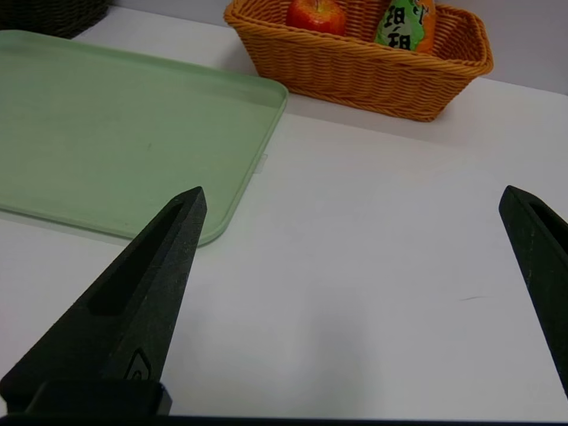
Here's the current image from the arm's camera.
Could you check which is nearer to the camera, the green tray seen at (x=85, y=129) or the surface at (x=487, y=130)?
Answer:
The green tray seen at (x=85, y=129)
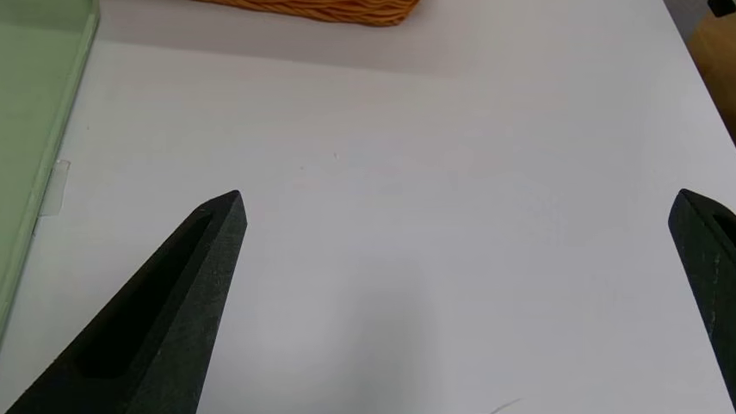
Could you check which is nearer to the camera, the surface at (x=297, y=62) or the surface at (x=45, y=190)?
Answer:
The surface at (x=45, y=190)
